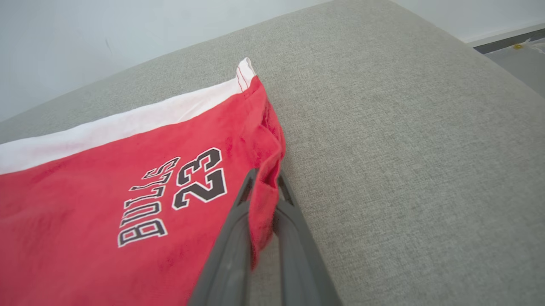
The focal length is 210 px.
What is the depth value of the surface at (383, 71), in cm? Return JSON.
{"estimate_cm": 19.7}
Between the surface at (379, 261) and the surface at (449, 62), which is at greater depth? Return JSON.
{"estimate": "surface at (449, 62)"}
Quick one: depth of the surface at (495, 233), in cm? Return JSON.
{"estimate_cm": 10.5}
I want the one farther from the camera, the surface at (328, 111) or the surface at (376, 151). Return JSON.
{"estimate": "surface at (328, 111)"}
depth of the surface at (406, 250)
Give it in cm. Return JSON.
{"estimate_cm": 11.1}
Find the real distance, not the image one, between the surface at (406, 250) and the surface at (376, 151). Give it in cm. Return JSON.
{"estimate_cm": 6.7}
